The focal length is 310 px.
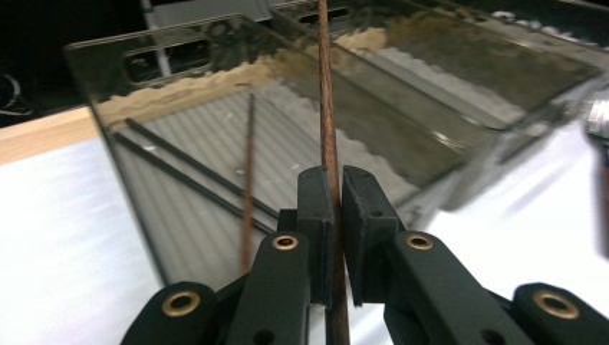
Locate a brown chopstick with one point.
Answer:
[328, 108]

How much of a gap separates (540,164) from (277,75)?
0.830 feet

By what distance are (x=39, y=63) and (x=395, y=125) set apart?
1612 millimetres

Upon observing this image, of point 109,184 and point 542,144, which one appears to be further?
point 542,144

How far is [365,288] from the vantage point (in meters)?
0.078

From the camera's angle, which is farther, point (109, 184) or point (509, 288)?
point (109, 184)

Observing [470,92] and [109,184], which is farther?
[470,92]

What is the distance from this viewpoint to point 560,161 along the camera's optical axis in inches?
11.03

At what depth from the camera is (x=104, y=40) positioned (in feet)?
0.839

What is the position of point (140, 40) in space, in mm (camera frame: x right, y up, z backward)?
(-142, 114, -268)

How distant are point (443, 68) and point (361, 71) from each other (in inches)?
6.24

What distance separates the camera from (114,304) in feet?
0.591

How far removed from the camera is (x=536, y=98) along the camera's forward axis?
0.286 metres

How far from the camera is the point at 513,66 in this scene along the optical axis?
29.3 centimetres

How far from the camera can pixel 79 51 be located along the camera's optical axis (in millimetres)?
249

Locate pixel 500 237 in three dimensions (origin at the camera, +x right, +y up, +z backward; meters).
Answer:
(0.140, -0.046, -0.221)

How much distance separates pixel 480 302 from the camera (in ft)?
0.170

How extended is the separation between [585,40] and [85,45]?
0.542 meters
